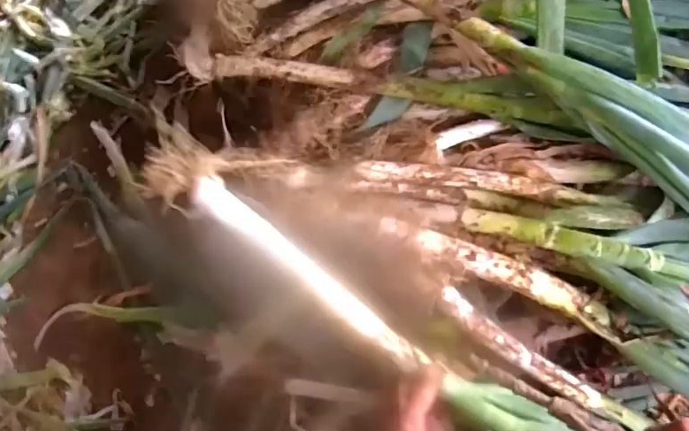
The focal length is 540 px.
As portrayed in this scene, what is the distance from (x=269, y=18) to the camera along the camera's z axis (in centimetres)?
61.8

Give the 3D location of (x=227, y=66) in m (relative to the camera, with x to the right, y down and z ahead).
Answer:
(-0.140, -0.181, 0.626)

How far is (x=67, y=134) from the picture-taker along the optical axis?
1191 mm

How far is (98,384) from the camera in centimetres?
89.5

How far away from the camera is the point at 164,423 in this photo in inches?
34.15

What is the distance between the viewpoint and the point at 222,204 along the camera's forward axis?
0.444 metres

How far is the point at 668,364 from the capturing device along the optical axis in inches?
19.69

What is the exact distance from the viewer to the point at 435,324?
1.643ft

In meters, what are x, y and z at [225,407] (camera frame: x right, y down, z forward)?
(-0.202, 0.311, 0.847)

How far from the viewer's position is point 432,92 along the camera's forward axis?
568 millimetres

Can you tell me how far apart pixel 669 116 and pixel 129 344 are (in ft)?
2.984

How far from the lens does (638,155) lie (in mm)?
467

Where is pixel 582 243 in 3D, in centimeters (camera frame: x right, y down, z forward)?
(23.3, 2.2, 49.8)
